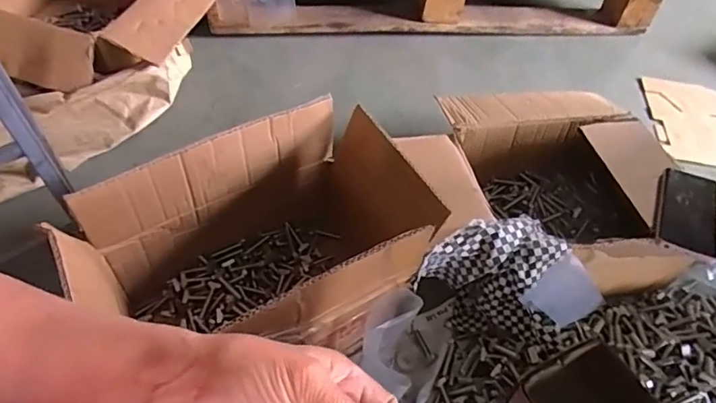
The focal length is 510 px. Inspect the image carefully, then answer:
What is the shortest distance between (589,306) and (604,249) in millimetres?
121

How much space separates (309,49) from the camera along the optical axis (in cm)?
123.6

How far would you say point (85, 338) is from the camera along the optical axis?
10.57 inches

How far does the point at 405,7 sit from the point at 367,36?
0.11 metres

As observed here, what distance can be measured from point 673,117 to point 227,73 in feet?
3.29

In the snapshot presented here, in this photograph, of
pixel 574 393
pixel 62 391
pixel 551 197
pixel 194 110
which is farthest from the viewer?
pixel 194 110

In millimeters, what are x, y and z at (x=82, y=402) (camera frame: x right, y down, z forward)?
(-142, 104, 261)

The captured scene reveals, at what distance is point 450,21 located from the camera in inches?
49.00

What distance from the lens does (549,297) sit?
2.213ft

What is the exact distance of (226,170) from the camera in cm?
64.9

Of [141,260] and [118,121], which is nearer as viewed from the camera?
[141,260]

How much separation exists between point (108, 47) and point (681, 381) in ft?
3.52

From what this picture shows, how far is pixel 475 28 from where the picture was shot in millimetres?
1260

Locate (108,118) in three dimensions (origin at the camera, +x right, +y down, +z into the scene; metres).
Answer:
(-0.480, -0.160, 0.972)

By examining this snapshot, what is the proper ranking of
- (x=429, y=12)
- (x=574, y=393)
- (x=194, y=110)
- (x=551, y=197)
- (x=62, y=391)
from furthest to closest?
(x=429, y=12) > (x=194, y=110) > (x=551, y=197) > (x=574, y=393) > (x=62, y=391)

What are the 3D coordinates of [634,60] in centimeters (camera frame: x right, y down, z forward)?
(68.6, -34.9, 125.5)

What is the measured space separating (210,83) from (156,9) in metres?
0.17

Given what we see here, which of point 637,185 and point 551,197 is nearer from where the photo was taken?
point 637,185

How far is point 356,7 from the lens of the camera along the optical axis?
47.69 inches

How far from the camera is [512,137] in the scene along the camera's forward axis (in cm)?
85.0

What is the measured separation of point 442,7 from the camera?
47.60 inches

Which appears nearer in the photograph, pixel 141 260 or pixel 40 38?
pixel 141 260

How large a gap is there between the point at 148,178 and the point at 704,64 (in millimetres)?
1361
